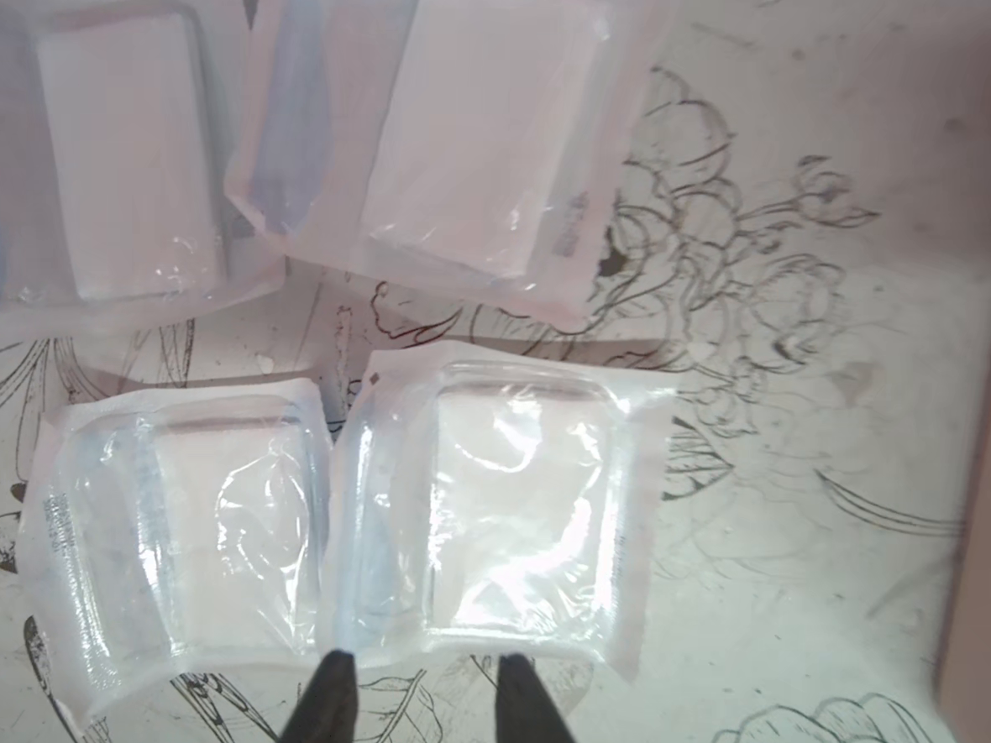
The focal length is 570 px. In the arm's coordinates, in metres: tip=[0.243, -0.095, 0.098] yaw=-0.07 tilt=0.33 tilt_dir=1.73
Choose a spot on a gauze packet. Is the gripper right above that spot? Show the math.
Gauze packet: at (458, 34)
Going straight down, the gripper lands at: (450, 498)
Offset right in the picture ~ 0.002 m
Offset up in the picture ~ 0.125 m
Picture right, in the arm's axes = (cos(yaw), sin(yaw)) = (cos(-0.07), sin(-0.07)) = (0.998, -0.070)
Picture up, in the arm's axes = (-sin(yaw), cos(yaw)) = (0.070, 0.998)
Move = offset right * picture right + offset up * picture up = 0.002 * (0.998, -0.070) + 0.125 * (0.070, 0.998) = (0.011, 0.125) m
Target = tip + move = (0.243, -0.095) + (0.011, 0.125) = (0.254, 0.030) m
Length of the move = sqrt(0.011**2 + 0.125**2) = 0.125 m
Lined up (within 0.02 m)? 0.125 >= 0.02, so no
